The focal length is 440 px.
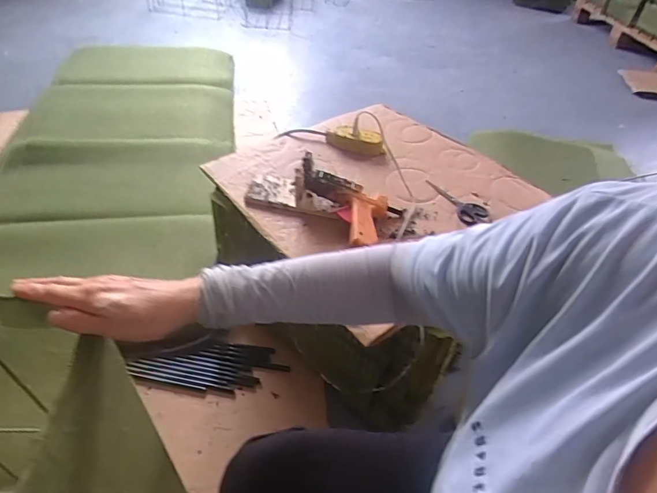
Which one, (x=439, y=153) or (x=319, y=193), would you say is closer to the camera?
(x=319, y=193)

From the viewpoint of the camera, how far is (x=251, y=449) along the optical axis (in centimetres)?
44.4

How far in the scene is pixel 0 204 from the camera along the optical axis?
117.7 cm

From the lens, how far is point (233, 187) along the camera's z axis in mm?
912

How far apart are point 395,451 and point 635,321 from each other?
1.022 ft

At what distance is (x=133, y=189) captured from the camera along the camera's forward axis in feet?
4.294

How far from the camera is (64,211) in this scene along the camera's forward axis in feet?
4.130

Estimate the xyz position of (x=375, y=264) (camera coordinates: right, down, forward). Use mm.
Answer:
(47, 18, 443)

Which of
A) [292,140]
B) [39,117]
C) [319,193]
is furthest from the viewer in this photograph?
[39,117]

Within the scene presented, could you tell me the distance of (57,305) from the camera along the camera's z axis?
388 millimetres

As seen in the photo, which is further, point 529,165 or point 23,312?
point 529,165

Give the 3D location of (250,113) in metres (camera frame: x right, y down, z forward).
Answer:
(-0.321, -0.547, 1.814)

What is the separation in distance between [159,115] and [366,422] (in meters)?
1.237

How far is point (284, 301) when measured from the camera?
427 mm

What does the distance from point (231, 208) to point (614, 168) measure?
1489 millimetres

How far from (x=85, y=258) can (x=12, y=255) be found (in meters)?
0.182

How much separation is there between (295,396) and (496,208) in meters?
0.583

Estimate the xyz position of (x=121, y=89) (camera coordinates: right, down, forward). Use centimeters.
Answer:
(-79.3, -60.3, 169.1)

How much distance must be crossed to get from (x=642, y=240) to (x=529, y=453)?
140 millimetres

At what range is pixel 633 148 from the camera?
175.6 centimetres

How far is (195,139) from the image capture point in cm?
149.7

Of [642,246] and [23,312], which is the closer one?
[642,246]

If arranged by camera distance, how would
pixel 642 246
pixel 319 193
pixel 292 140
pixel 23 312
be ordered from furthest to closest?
pixel 292 140
pixel 319 193
pixel 23 312
pixel 642 246
